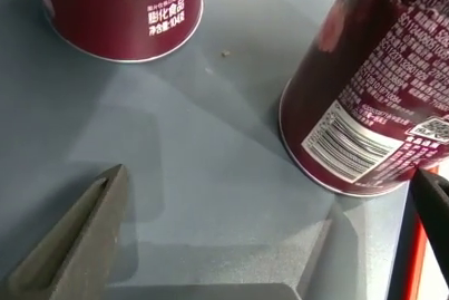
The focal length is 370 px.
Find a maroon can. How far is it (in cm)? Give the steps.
Position in the image: (127, 26)
Edge pixels: (52, 25), (197, 25)
Apparent size = 197 − 52 = 145 px
True size ≈ 5.7 cm
Distance from the camera = focal length × true size ÷ apparent size = 370 × 5.7 ÷ 145 = 14.5 cm
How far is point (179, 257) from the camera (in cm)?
13.2
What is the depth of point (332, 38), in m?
0.110
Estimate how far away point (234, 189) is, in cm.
14.4
